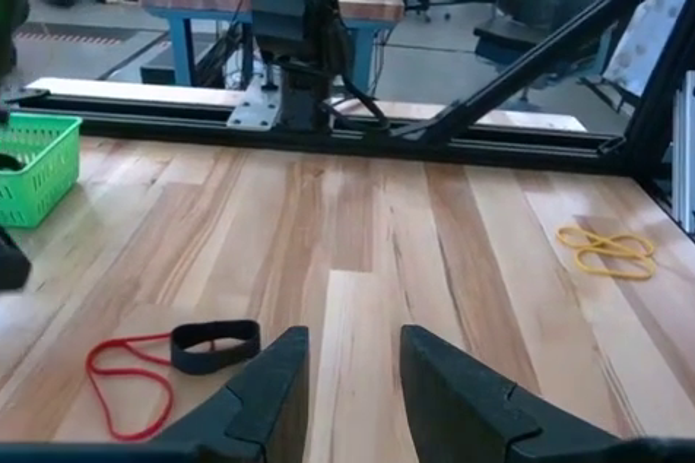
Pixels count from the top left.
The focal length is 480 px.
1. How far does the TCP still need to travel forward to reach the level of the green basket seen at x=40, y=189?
28 centimeters
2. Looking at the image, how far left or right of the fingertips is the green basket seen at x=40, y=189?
left 23 centimeters
